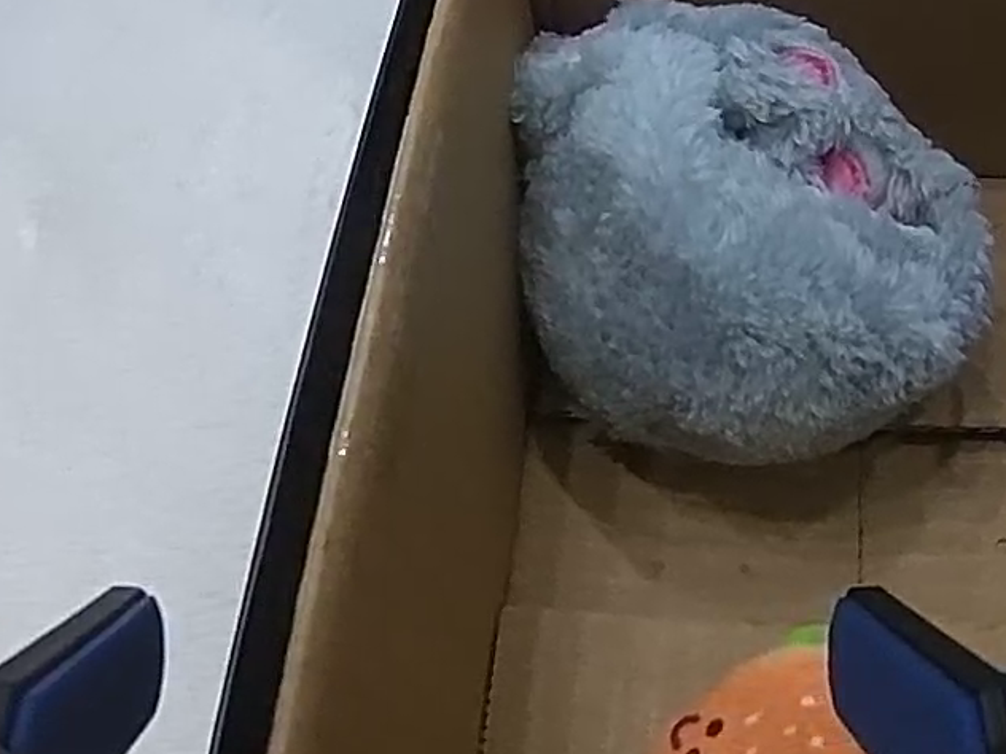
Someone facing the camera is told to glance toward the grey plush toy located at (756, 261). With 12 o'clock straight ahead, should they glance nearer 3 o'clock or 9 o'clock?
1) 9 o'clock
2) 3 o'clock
1)
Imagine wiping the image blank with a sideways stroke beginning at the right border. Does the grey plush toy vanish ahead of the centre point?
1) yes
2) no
1)
